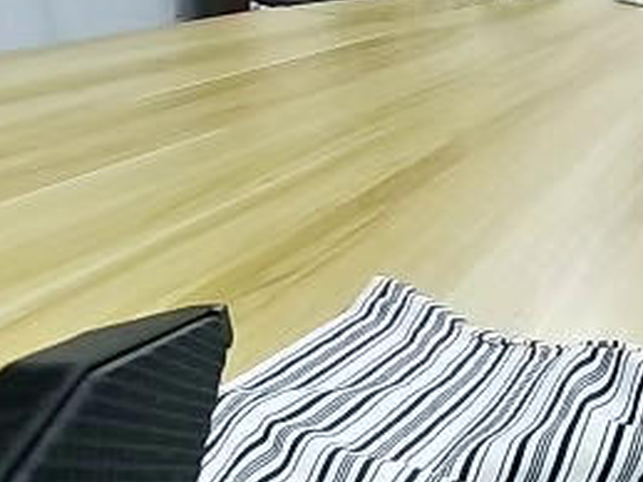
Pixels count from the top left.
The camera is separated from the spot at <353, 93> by 0.92 metres.
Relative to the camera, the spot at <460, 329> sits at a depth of 0.42 metres.
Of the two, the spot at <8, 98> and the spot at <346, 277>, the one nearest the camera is the spot at <346, 277>.
